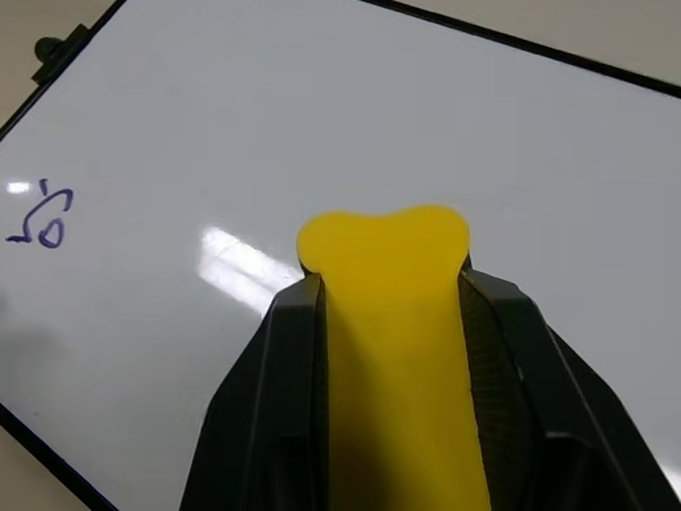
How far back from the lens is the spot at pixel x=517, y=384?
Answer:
6.7 centimetres
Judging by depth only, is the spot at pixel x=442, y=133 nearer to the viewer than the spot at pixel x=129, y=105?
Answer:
Yes
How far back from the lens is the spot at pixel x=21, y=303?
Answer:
18.4 centimetres
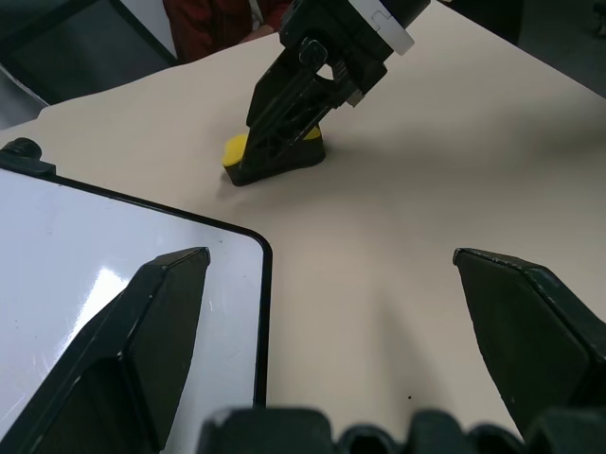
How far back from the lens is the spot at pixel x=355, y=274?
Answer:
17.3 centimetres
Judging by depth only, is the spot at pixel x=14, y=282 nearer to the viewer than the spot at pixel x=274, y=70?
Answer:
Yes
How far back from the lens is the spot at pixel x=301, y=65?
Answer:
19.0 centimetres
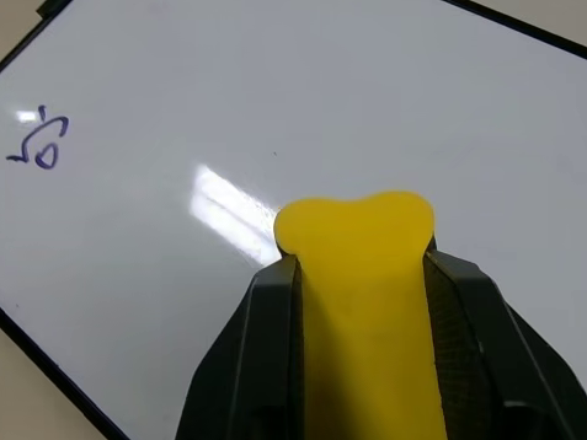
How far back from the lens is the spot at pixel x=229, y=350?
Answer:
6.9 centimetres
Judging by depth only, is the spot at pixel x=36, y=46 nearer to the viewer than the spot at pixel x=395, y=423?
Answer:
No
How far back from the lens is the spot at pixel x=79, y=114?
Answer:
20.8 centimetres
